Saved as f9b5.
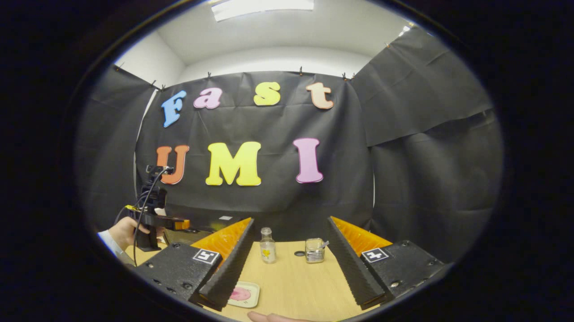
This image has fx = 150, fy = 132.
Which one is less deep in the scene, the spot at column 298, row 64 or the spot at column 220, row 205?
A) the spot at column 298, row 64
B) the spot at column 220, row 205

B

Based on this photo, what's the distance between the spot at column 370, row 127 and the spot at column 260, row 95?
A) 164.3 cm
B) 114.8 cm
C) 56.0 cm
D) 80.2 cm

D

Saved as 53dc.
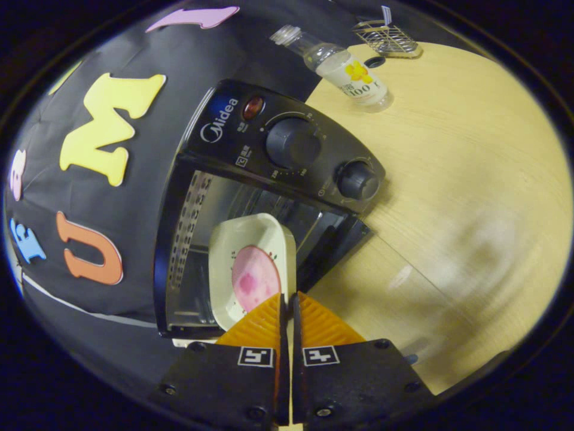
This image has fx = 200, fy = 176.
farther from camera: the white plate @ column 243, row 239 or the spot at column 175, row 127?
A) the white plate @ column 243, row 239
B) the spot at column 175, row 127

B

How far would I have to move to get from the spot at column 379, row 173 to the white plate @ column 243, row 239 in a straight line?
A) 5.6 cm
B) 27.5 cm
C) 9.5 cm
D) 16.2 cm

D

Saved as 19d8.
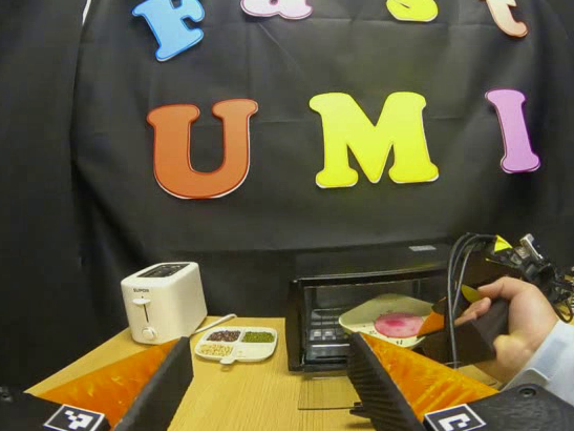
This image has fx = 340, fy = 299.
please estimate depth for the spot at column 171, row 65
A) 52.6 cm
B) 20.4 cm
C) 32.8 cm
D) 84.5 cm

D

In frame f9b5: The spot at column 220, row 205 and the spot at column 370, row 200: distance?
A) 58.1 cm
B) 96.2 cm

B

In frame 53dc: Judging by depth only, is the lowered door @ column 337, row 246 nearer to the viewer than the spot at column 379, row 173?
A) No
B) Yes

A

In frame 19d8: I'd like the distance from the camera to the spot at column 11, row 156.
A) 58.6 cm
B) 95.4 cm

A

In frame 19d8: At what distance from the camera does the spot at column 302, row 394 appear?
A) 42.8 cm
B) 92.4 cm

A

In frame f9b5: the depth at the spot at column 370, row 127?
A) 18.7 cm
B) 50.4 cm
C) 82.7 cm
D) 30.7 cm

C

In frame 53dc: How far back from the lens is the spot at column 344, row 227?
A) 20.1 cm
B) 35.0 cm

A

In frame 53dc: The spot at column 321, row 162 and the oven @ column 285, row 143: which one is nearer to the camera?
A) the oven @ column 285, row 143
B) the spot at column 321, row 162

A

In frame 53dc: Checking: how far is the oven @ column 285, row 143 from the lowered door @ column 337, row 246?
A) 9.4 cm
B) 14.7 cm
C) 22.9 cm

B

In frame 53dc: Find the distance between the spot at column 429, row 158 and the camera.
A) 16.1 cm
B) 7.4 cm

A

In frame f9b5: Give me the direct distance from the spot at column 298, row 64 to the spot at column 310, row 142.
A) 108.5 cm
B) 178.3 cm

A

